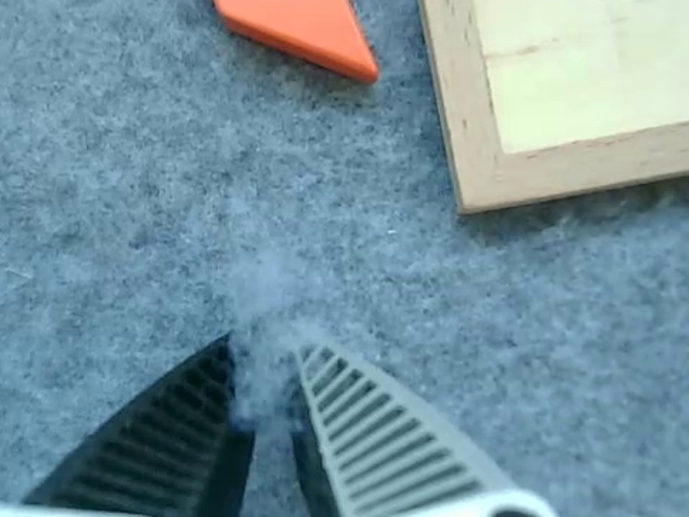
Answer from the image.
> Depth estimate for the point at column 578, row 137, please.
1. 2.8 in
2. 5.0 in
2. 5.0 in
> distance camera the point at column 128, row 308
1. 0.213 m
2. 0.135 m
2. 0.135 m
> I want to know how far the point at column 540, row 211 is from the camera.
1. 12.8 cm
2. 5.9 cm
1. 12.8 cm
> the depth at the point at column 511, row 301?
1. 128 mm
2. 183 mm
1. 128 mm
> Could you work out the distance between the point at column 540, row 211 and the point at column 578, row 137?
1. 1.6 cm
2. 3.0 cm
1. 1.6 cm
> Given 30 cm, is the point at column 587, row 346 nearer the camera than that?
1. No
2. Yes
2. Yes
